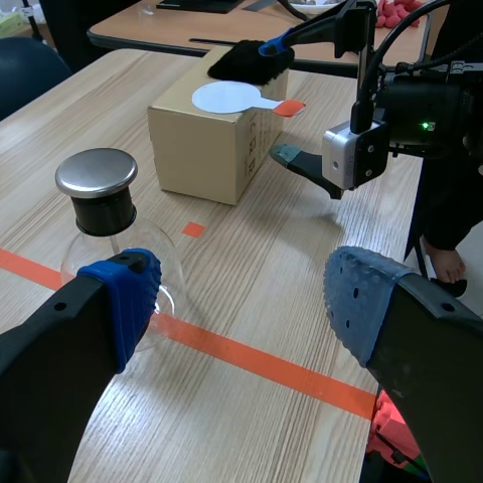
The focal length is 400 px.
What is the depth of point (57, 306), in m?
0.10
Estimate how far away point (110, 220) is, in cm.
25.2
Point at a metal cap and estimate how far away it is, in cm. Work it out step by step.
Position in the image: (95, 173)
Edges: (57, 183), (136, 163)
Size in the image = √((136 - 57)² + (183 - 163)²) = 81 px
True size ≈ 4.8 cm
Distance = focal length × true size / size in the image = 400 × 4.8 / 81 = 23.7 cm
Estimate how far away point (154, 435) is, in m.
0.28
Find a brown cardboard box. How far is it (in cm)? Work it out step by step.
Position in the image: (209, 155)
Edges: (169, 89), (250, 179)
Size in the image = √((250 - 169)² + (179 - 89)²) = 121 px
True size ≈ 12.9 cm
Distance = focal length × true size / size in the image = 400 × 12.9 / 121 = 42.6 cm
